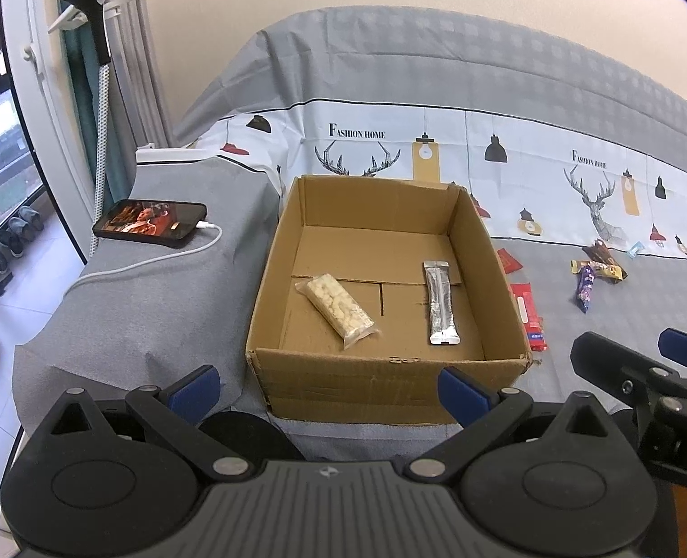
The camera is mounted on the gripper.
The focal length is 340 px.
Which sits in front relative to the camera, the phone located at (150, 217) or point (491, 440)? Point (491, 440).
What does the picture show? Black robot grippers face a cardboard box holding two wrapped items, with a charging phone on the left and more small packets on the right, all on a grey cloth.
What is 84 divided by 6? It's 14.
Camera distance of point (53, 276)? About 131 cm.
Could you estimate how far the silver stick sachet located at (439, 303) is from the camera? About 46 cm.
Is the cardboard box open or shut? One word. Open
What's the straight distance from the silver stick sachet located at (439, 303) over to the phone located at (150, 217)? About 41 cm.
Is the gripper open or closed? The gripper is open.
